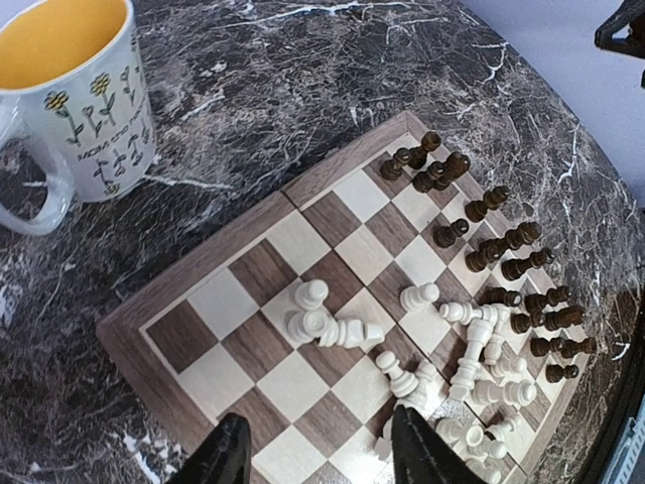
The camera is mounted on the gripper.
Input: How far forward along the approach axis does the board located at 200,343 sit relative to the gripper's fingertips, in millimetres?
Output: Around 77 millimetres to go.
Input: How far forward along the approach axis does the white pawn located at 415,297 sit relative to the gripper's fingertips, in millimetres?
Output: Around 108 millimetres to go.
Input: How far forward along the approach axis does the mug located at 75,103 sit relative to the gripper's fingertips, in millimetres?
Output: Around 76 millimetres to go.
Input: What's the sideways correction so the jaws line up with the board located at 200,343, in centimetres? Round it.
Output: Should be 7 centimetres to the left.
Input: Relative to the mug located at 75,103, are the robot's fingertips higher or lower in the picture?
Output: The robot's fingertips are lower in the picture.
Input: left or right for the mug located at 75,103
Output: Left, as far as I can tell.
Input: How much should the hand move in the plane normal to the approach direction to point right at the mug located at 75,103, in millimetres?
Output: The alignment correction needed for the mug located at 75,103 in the gripper frame is 112 millimetres to the left and 95 millimetres up.
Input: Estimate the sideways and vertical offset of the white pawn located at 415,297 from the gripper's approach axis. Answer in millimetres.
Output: It's 58 millimetres to the right and 25 millimetres down in the gripper's frame.
